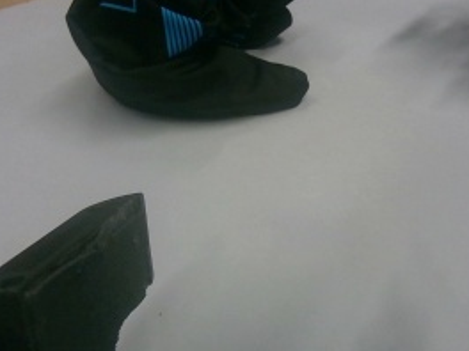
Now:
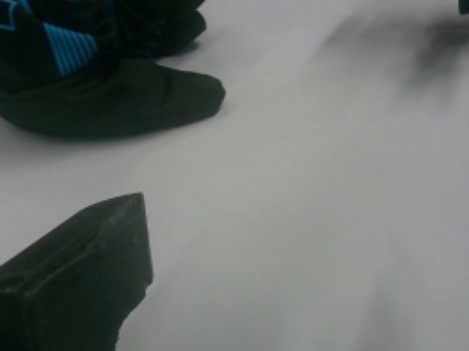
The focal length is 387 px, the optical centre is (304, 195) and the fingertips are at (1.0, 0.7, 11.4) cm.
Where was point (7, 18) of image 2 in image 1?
[131, 1]
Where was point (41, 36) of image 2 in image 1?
[158, 19]
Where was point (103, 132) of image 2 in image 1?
[195, 113]
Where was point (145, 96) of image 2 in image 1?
[236, 83]
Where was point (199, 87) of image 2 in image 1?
[286, 78]
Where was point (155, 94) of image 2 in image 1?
[245, 82]
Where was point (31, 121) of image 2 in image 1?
[133, 97]
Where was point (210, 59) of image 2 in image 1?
[294, 53]
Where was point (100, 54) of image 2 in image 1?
[203, 39]
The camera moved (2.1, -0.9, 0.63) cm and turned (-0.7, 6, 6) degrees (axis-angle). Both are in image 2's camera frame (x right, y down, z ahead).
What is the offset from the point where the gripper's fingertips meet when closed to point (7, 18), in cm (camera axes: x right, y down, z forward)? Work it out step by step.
In image 1: (131, 1)
Lens distortion: small
With the camera's turn undone = (131, 1) rotated by (0.7, -6, -6) degrees = (57, 6)
Shift in x = 57 - 7 = 50 px
Pixels from centre = 57 - 304 = -247 px
Depth = (focal length * move right - pixels from centre * move ahead) / shift = (387 * 2.1 - (-247) * 0.63) / 50 = (812.7 - (-155.61)) / 50 = 968.31 / 50 = 19.4 cm
Right of the camera: about -15.0 cm
Down from the camera: about -9.0 cm
From the fingertips = (right, down, depth) - fingertips = (-15.0, -9.0, 19.4) - (1.0, 0.7, 11.4) = (-16.0, -9.7, 8.0) cm
Between the fingers? no
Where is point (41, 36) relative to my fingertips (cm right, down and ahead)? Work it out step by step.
In image 1: (158, 19)
Lens distortion: small
With the camera's turn undone = (158, 19) rotated by (0.7, -6, -6) degrees = (89, 24)
Shift in x = 89 - 41 = 48 px
Pixels from centre = 89 - 304 = -215 px
Depth = (focal length * move right - pixels from centre * move ahead) / shift = (387 * 2.1 - (-215) * 0.63) / 48 = (812.7 - (-135.45)) / 48 = 948.15 / 48 = 19.8 cm
Right of the camera: about -13.6 cm
Down from the camera: about -8.3 cm
From the fingertips = (right, down, depth) - fingertips = (-13.6, -8.3, 19.8) - (1.0, 0.7, 11.4) = (-14.6, -9.0, 8.4) cm
Between the fingers? no
